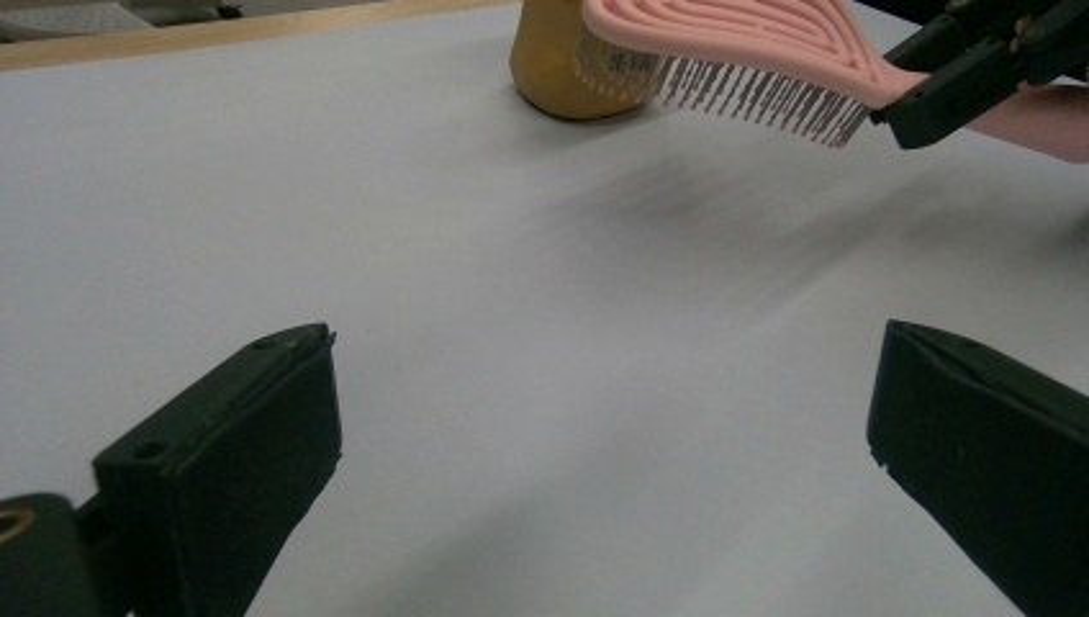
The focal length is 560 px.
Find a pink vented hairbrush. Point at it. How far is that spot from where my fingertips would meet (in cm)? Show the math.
Where the fingertips would meet: at (596, 340), depth ≈ 11.2 cm
Pink vented hairbrush: at (774, 62), depth ≈ 18.1 cm
Forward = object depth − fingertip depth = 18.1 − 11.2 = 6.9 cm
Right of the fingertips ≈ 6.5 cm
Down from the fingertips ≈ -8.7 cm
Total distance = √(forward² + right² + down²) = √(6.9² + 6.5² + (-8.7)²) = 12.9 cm
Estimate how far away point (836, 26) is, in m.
0.209
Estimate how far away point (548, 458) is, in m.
0.155
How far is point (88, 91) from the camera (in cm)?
26.9
